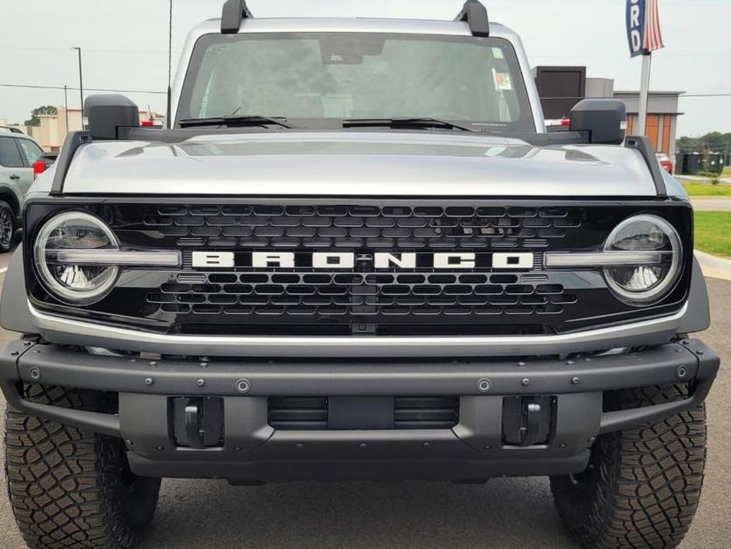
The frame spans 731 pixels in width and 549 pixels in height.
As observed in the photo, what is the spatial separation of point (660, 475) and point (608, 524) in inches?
9.9

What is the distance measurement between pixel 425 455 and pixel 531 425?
31 centimetres

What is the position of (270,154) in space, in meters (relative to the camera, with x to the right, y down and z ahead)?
(-0.29, -0.37, 2.74)

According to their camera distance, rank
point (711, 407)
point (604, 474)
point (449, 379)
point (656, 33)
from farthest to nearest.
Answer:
point (656, 33) > point (711, 407) > point (604, 474) > point (449, 379)

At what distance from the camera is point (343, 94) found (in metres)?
4.06

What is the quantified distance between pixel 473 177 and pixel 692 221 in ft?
2.25

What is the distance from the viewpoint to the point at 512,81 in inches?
164

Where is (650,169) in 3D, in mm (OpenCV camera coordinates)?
(859, -318, 2704)

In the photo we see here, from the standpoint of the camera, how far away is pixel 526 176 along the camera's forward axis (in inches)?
102

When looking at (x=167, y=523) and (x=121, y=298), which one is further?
(x=167, y=523)

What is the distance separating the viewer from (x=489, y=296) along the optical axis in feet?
8.33

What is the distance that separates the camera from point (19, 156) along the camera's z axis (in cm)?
1400

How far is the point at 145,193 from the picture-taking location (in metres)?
2.51

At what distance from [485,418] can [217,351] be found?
0.76 meters

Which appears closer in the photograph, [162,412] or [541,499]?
[162,412]

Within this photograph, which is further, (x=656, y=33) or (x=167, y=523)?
(x=656, y=33)

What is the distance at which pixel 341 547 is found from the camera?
10.6 ft

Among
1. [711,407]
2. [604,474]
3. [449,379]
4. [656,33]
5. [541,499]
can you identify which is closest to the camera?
[449,379]

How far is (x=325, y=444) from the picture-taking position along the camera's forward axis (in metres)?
2.46

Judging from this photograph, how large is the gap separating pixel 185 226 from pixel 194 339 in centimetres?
32

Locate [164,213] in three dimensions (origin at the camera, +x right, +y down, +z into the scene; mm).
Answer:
(-563, -171, 2503)

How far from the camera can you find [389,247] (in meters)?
2.51

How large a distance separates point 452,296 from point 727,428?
113 inches
